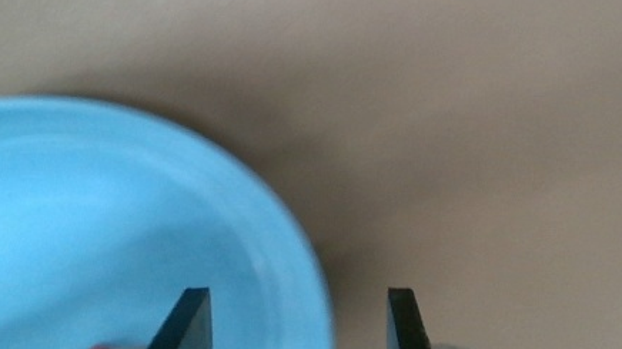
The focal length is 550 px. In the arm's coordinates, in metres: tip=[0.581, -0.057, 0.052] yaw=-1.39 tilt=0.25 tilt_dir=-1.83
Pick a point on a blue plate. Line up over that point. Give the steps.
Blue plate: pixel (44, 225)
Where the gripper would land: (278, 253)
Offset right in the image ≈ -0.081 m
Offset up in the image ≈ 0.016 m
Image right, in the arm's axes = (cos(yaw), sin(yaw)) = (cos(-1.39), sin(-1.39)) = (0.180, -0.984)
Image up, in the arm's axes = (-sin(yaw), cos(yaw)) = (0.984, 0.180)
Move = offset right × image right + offset up × image up = -0.081 × (0.180, -0.984) + 0.016 × (0.984, 0.180) = (0.001, 0.083) m
New position = tip + move = (0.581, -0.057) + (0.001, 0.083) = (0.582, 0.026) m
Distance to move = √(0.001² + 0.083²) = 0.083 m
Lined up to begin with (within 0.02 m)? 0.083 ≥ 0.02, so no
